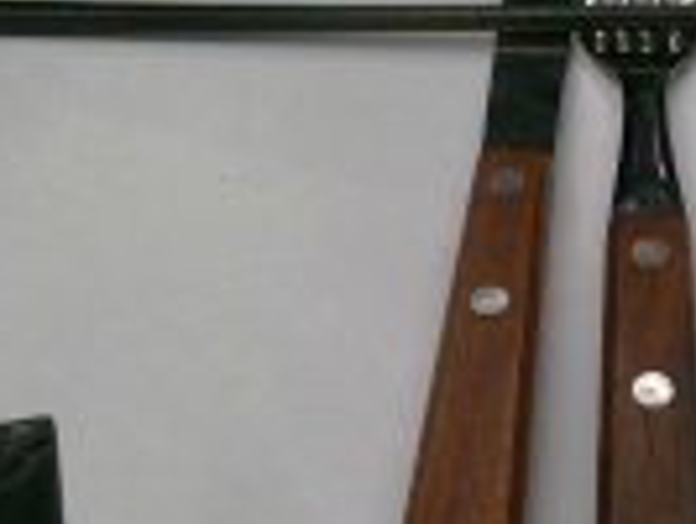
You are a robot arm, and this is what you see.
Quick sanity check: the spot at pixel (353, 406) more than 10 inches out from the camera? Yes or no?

No.

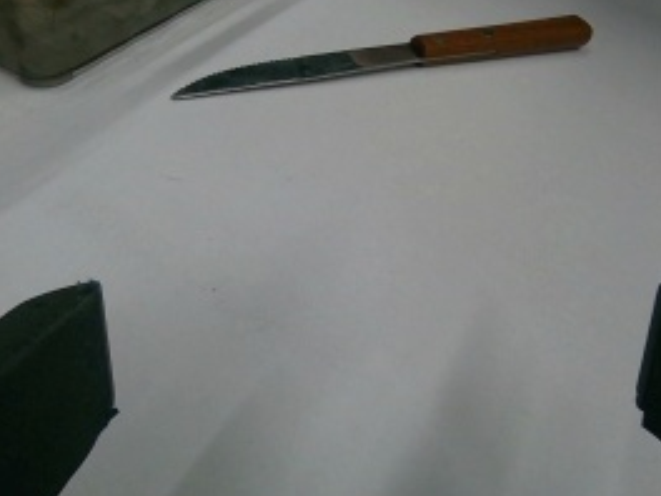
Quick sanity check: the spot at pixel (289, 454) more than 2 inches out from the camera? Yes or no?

Yes.

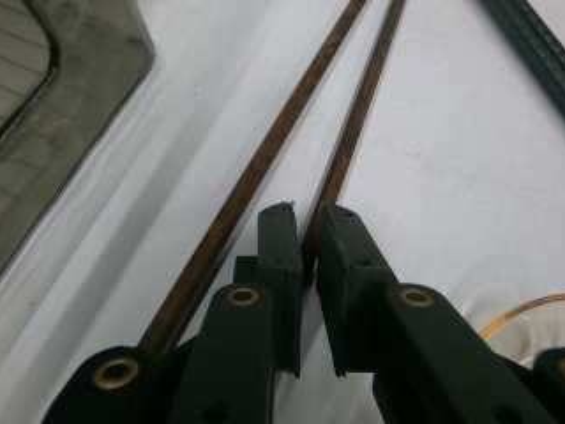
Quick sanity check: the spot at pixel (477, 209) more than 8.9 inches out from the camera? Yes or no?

No.

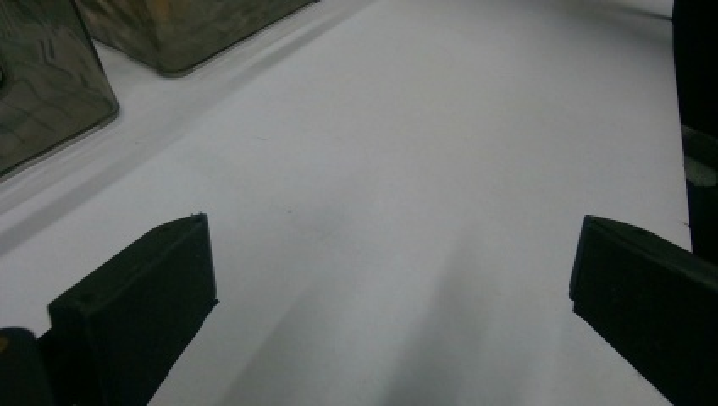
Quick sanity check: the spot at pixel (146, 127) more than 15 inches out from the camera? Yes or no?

No.

